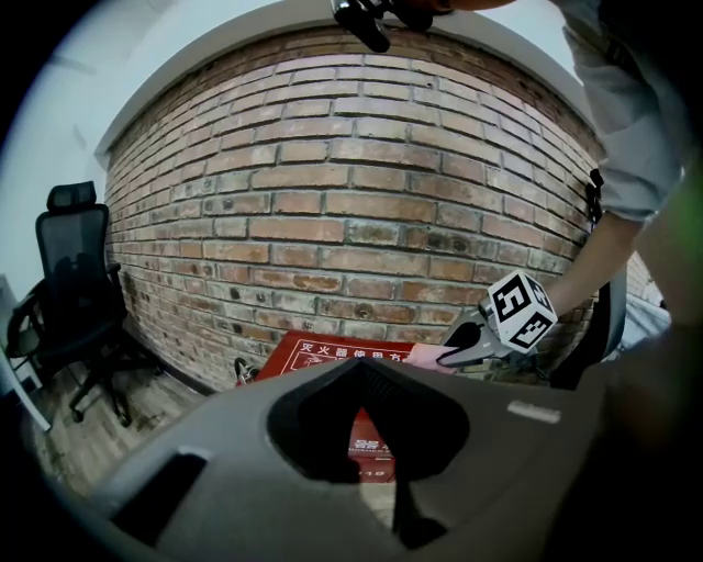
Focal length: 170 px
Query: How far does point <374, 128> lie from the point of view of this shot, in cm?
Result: I'd say 28 cm.
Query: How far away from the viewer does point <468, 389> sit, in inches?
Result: I'd estimate 2 in.
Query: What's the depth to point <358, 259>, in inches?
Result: Close to 14 in.
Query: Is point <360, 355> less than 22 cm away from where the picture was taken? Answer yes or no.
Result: No
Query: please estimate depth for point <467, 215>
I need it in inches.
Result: The depth is 12 in.
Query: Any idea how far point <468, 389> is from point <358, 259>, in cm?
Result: About 32 cm, straight-line.
